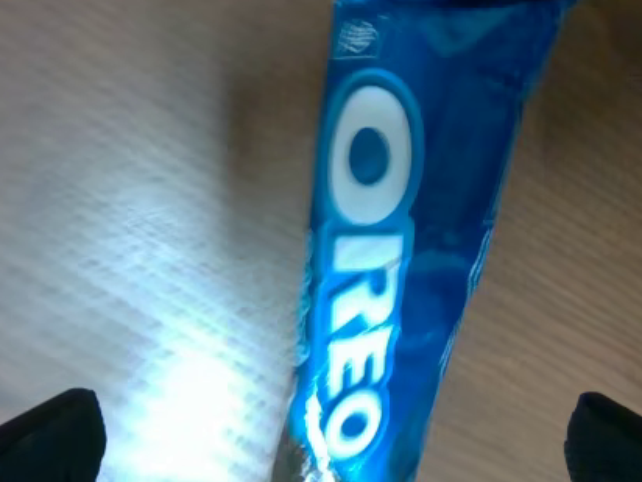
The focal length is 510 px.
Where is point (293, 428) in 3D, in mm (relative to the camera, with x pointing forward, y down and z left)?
(123, 45, 7)

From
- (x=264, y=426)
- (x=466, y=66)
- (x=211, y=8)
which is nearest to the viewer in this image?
(x=466, y=66)

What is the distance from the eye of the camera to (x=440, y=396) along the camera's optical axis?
0.167 meters

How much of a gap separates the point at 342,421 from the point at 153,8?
4.48 inches

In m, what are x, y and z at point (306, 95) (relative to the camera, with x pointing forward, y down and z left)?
(0.138, -0.040, 0.004)

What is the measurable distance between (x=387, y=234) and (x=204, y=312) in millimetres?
73

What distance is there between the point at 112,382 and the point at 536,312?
136 millimetres

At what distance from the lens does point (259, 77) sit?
136 millimetres

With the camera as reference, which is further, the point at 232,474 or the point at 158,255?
the point at 232,474

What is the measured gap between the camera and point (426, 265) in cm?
11.1

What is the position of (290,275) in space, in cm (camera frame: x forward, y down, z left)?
(15.3, 1.0, 0.9)

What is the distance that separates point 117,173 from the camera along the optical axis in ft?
0.467

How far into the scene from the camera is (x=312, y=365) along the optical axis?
0.378ft

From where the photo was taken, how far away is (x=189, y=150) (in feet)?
0.463

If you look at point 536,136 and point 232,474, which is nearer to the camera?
point 536,136

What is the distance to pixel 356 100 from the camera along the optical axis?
10.6 centimetres

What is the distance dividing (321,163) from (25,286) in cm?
10.1

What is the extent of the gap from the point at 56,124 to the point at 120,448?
105 millimetres

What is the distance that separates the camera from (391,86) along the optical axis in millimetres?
103

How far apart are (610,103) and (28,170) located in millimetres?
165

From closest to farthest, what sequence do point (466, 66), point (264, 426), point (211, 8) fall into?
point (466, 66) → point (211, 8) → point (264, 426)

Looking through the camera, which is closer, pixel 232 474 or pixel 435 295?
pixel 435 295

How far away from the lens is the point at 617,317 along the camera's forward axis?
16.1 centimetres
